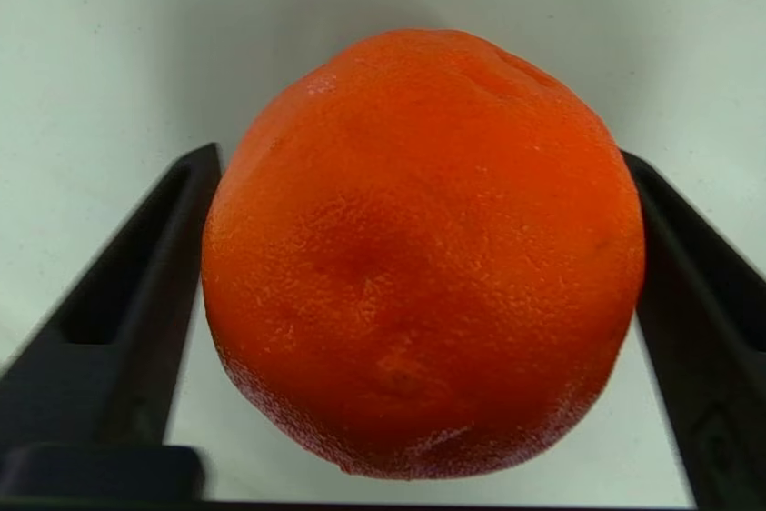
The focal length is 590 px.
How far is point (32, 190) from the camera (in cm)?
14.9
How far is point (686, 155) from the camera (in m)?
0.139
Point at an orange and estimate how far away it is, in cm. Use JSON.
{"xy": [422, 250], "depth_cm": 6.7}
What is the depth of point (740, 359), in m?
0.071
